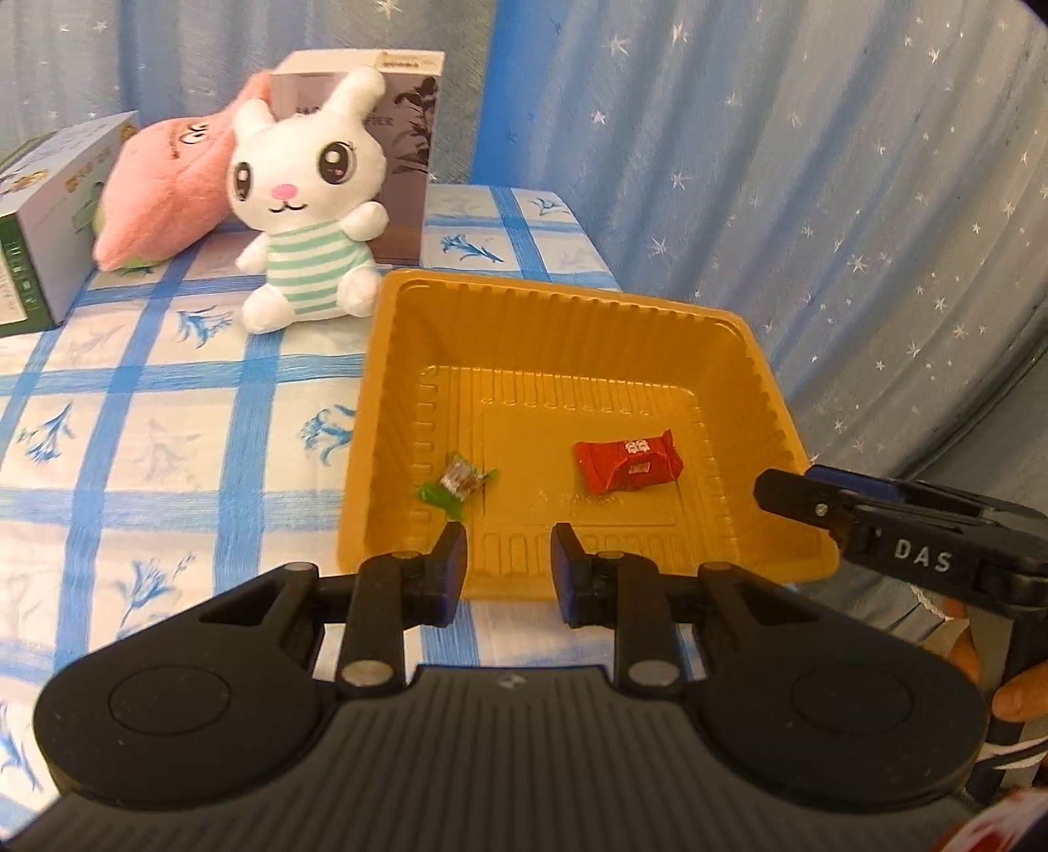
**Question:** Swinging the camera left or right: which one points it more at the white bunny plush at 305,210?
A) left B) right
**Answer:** A)

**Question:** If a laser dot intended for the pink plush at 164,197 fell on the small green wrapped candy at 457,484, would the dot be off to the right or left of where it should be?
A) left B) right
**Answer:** B)

